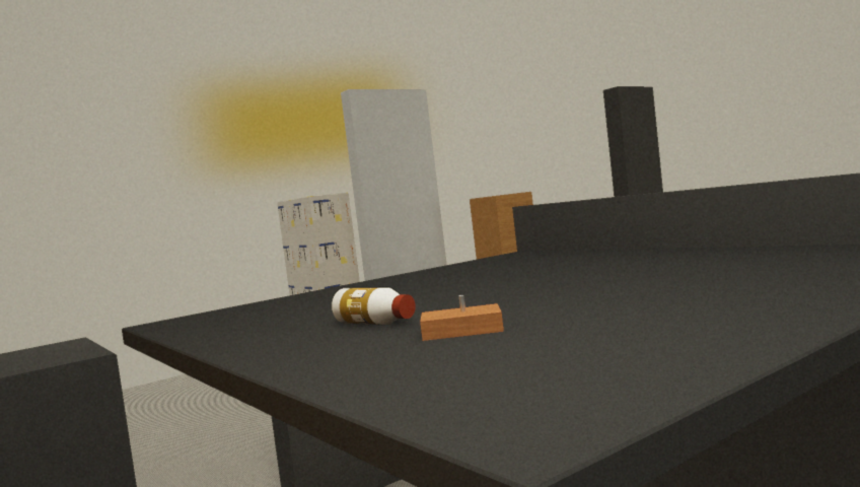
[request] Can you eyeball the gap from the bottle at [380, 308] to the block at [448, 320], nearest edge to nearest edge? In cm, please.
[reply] 4.6
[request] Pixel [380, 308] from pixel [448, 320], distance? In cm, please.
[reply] 13.5
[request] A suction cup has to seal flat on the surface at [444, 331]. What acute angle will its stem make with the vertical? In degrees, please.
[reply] 90
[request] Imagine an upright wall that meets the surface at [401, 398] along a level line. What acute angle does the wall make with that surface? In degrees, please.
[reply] 90
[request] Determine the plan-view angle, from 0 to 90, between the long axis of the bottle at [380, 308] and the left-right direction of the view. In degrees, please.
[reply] 41
